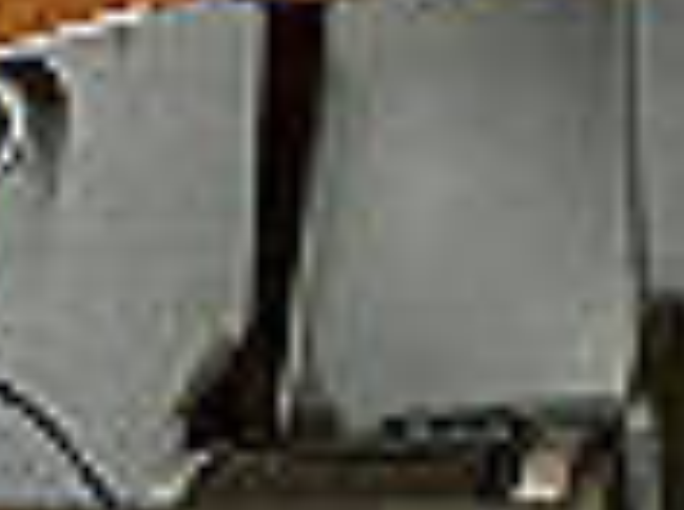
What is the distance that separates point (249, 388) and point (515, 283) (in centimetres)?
13.4

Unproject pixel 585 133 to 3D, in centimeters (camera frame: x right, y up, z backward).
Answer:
(11.2, 5.6, -47.4)

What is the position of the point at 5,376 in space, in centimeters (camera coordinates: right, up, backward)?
(-17.0, -6.4, -57.6)

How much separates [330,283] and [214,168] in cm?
8.2

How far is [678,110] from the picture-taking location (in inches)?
16.55

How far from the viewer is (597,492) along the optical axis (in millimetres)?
337

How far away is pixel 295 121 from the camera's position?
54.3 centimetres

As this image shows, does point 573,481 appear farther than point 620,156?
No

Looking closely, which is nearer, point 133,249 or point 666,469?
point 666,469

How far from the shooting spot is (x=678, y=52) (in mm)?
427

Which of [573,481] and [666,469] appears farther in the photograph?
[666,469]

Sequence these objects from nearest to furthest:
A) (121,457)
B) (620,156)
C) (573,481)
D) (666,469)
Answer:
(573,481), (666,469), (620,156), (121,457)

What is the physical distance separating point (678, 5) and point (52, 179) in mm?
339

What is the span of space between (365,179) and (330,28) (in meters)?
0.090

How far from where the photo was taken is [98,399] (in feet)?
1.775

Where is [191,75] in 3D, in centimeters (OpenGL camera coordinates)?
(-7.4, 9.1, -55.8)

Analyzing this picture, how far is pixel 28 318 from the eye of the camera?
0.578 meters

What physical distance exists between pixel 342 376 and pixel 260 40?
0.174 metres

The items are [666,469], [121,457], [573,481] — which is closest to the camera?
[573,481]

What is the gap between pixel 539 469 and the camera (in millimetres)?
343

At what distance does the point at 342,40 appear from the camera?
55.8 cm

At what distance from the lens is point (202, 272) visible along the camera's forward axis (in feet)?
1.726

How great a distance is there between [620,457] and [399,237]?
187 mm
